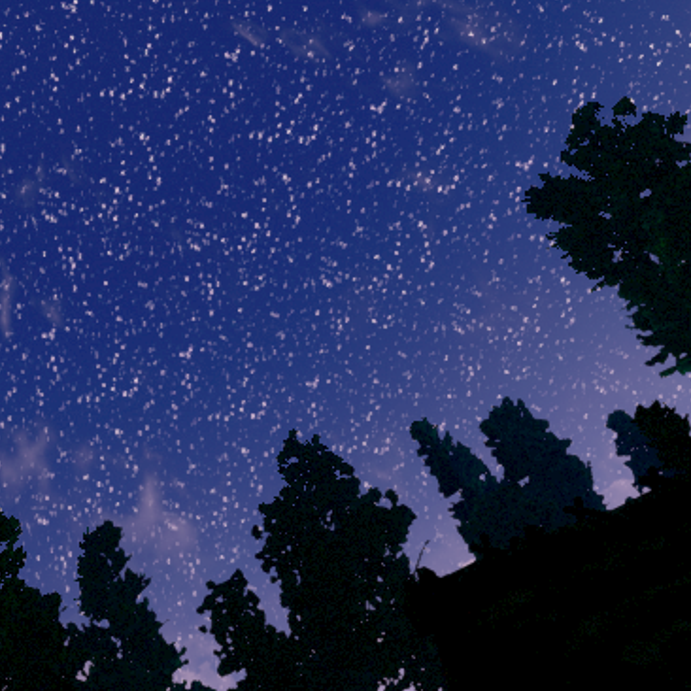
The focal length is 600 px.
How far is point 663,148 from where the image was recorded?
8051cm

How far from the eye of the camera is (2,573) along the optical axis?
51649 mm

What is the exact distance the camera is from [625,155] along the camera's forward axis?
85.9 metres

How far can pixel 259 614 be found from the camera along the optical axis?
66.1 meters

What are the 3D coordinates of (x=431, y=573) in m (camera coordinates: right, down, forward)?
(1.26, 3.59, 9.40)

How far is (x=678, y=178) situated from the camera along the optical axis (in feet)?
248

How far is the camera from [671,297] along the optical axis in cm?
8371

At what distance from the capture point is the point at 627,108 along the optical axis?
3279 inches

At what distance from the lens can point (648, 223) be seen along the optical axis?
79.7m

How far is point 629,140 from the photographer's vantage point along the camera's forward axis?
82.9 metres

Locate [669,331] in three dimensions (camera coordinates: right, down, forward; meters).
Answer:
(39.74, -1.14, 82.00)
